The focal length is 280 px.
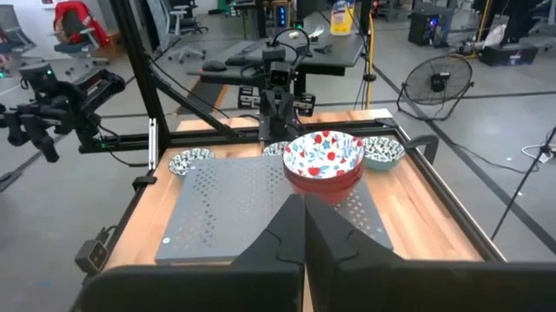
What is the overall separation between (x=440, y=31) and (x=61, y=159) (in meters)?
5.34

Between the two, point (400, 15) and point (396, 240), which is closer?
point (396, 240)

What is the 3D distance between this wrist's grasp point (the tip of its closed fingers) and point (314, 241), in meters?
0.03

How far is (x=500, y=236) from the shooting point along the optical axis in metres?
1.56

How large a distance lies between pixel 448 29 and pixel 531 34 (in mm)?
1115

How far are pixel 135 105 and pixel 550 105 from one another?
14.412 ft

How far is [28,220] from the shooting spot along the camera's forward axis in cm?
183.6

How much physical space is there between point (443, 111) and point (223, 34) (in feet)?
13.24

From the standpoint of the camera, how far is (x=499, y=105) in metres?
2.83

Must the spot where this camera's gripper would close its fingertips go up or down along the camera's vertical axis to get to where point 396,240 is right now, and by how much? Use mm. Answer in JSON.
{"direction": "down", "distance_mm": 147}

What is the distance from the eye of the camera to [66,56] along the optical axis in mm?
4736

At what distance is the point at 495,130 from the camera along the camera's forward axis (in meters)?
2.45

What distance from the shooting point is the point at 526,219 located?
164.1 cm

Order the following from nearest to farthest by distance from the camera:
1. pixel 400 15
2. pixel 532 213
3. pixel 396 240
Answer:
pixel 396 240 < pixel 532 213 < pixel 400 15

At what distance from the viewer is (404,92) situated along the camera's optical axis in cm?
276.0

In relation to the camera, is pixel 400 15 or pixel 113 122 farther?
pixel 400 15

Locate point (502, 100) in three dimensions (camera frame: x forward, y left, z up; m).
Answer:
(2.911, -2.374, 0.608)

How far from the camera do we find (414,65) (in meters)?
3.92

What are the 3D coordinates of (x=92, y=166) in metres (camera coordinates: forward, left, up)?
(2.310, 1.510, -0.072)

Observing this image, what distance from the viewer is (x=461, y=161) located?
6.987 ft

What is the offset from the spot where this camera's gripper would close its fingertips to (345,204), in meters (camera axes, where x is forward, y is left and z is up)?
(0.330, -0.099, -0.055)

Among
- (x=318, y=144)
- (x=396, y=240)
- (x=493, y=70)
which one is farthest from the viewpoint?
(x=493, y=70)

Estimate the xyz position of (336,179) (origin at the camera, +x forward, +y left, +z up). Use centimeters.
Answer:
(37.3, -8.1, -2.9)

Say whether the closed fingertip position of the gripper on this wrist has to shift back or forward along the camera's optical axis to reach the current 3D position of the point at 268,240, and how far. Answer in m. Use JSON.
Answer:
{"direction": "back", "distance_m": 0.041}

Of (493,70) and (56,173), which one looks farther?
(493,70)

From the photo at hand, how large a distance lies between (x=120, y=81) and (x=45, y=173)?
6.052 feet

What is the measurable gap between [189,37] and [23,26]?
8.286 ft
